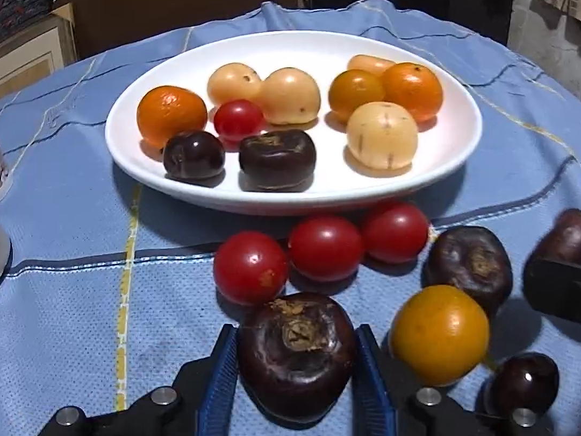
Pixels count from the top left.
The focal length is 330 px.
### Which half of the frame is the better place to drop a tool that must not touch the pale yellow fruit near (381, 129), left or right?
left

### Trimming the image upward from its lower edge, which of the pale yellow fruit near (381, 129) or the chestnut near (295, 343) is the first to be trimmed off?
the chestnut

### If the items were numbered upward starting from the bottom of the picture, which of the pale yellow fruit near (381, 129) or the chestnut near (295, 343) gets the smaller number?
the chestnut

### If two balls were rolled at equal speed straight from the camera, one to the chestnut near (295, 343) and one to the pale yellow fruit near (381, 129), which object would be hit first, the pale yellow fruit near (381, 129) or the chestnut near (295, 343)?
the chestnut

